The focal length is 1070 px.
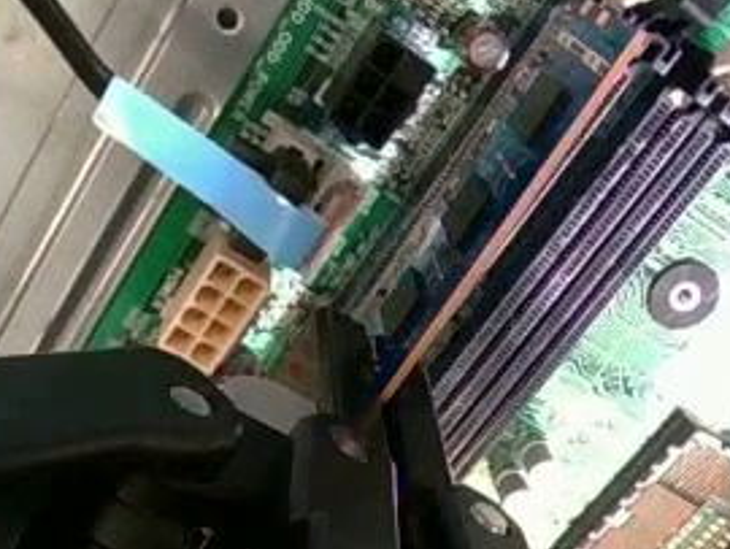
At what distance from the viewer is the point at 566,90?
0.155 m

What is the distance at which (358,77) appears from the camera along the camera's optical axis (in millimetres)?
155

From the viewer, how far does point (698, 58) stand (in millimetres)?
159

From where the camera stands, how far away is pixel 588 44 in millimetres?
153

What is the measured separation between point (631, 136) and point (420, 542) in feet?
0.248

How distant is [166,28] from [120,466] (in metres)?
0.093

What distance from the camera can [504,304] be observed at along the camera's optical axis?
0.570ft

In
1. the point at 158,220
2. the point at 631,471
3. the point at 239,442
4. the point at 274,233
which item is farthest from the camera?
the point at 631,471

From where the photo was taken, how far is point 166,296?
0.173 metres

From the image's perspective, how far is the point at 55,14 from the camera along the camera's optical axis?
0.494ft

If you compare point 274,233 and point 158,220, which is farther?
point 158,220

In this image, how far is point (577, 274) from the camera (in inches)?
6.84

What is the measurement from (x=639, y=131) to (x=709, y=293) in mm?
35

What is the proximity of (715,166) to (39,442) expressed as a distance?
0.383 ft

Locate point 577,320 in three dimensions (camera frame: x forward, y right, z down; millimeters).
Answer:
(176, 34, 8)

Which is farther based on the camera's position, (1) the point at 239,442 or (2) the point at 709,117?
(2) the point at 709,117

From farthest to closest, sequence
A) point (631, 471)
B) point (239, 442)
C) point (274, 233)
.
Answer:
point (631, 471)
point (274, 233)
point (239, 442)

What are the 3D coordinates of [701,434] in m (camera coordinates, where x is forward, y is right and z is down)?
(0.192, 0.060, 0.029)

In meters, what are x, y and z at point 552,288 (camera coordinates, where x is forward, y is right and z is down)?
(0.174, 0.030, 0.003)

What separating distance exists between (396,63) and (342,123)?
0.012 metres

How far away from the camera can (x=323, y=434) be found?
0.395 ft
